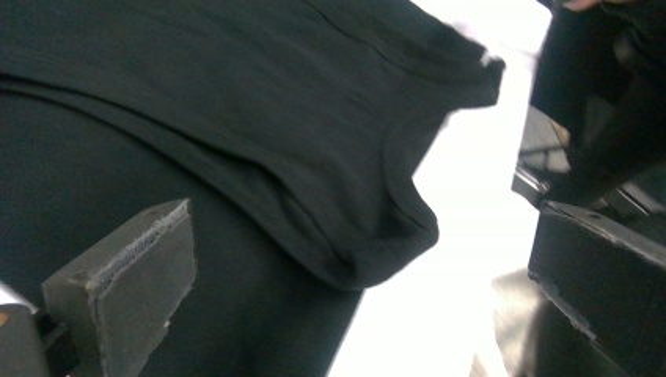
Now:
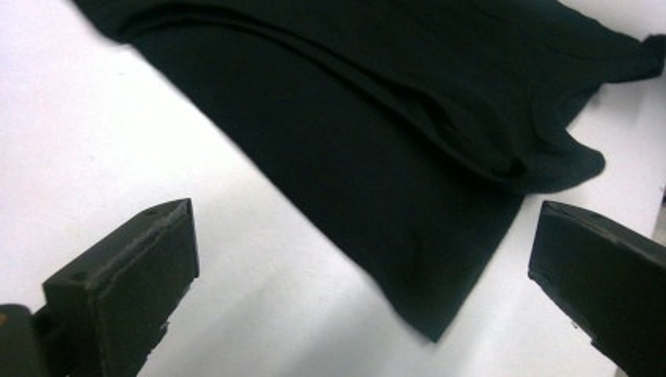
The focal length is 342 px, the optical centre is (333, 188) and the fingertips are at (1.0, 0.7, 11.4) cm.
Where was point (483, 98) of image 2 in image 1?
[329, 153]
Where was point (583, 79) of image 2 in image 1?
[436, 110]
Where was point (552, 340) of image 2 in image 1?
out of view
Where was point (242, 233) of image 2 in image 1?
out of view
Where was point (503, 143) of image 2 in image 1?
[349, 210]
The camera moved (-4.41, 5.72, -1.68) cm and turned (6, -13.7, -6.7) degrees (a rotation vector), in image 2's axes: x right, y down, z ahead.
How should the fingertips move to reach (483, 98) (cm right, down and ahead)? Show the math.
Same point in image 1: (329, 153)
Lens distortion: small
Without the rotation = (329, 153) rotated by (-6, 13.7, 6.7) degrees = (414, 193)
Disparity in y = 193 - 98 = 95 px
Pixels from centre = 193 - 188 = 5 px
Depth = (focal length · move down - pixels from centre · move ahead) / disparity = (342 · 5.72 - 5 · (-1.68)) / 95 = (1956.24 - (-8.4)) / 95 = 1964.64 / 95 = 20.7 cm
Right of the camera = (x - centre x) · depth / focal length = (483 - 333) · 20.7 / 342 = 9.1 cm
Down from the camera = (y - centre y) · depth / focal length = (98 - 188) · 20.7 / 342 = -5.4 cm
Offset = (right, down, depth) - fingertips = (9.1, -5.4, 20.7) - (1.0, 0.7, 11.4) = (8.1, -6.1, 9.3) cm
Is that point where the fingertips would close? no
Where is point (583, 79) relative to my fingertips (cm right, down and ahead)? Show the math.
Same point in image 1: (436, 110)
Lens distortion: small
Without the rotation = (436, 110) rotated by (-6, 13.7, 6.7) degrees = (539, 159)
Disparity in y = 159 - 79 = 80 px
Pixels from centre = 159 - 188 = -29 px
Depth = (focal length · move down - pixels from centre · move ahead) / disparity = (342 · 5.72 - (-29) · (-1.68)) / 80 = (1956.24 - 48.72) / 80 = 1907.52 / 80 = 23.8 cm
Right of the camera ≈ 17.6 cm
Down from the camera ≈ -7.7 cm
Offset = (right, down, depth) - fingertips = (17.6, -7.7, 23.8) - (1.0, 0.7, 11.4) = (16.6, -8.4, 12.4) cm
Is that point where the fingertips would close? no
